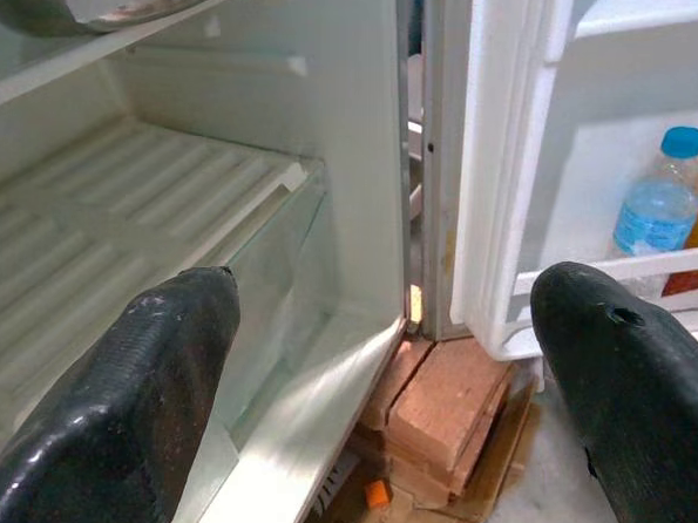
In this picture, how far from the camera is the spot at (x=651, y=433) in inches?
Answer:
2.6 inches
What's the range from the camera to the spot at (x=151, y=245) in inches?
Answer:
15.1 inches
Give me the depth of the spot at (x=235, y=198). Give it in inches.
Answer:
16.6 inches
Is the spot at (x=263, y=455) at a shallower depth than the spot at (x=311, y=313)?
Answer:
yep
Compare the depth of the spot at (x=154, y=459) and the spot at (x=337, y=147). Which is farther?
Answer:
the spot at (x=337, y=147)
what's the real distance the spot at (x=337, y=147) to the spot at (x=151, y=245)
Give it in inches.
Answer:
8.0 inches
